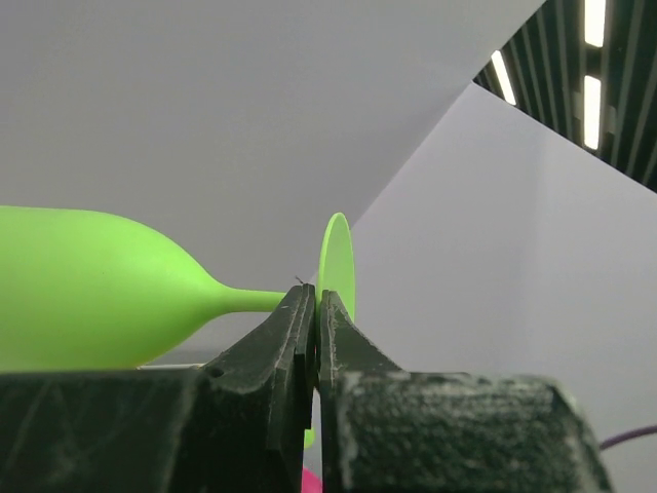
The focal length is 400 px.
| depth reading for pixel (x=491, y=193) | 896 millimeters |
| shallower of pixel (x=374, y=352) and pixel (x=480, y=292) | pixel (x=374, y=352) |
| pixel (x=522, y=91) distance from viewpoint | 3590 millimeters |
